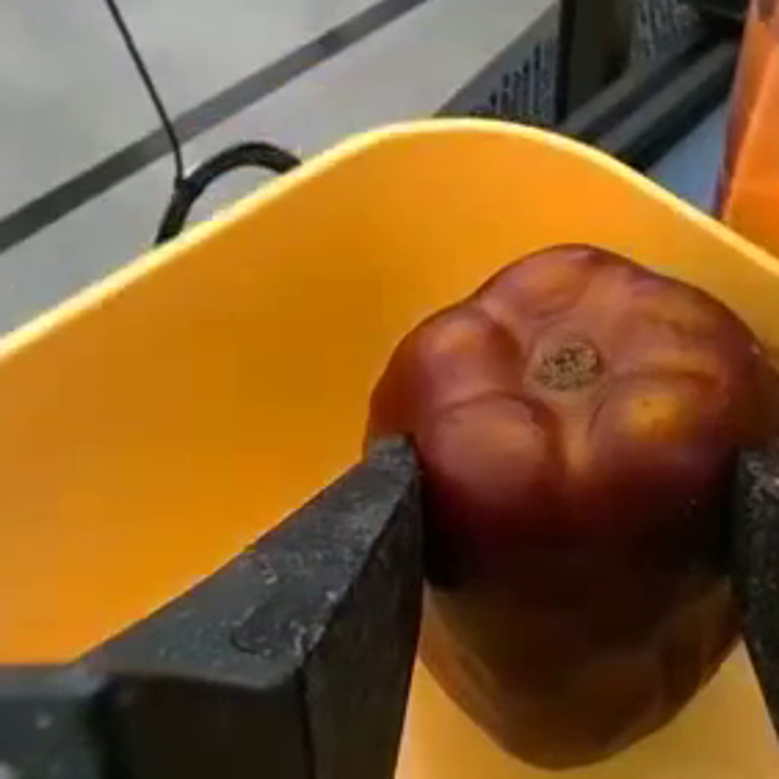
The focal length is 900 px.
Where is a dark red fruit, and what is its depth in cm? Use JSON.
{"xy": [567, 526], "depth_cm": 9.3}
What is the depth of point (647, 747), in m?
0.159
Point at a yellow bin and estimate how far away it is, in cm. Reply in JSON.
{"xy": [169, 432], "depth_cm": 14.7}
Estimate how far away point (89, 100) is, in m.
1.665
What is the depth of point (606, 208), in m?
0.149
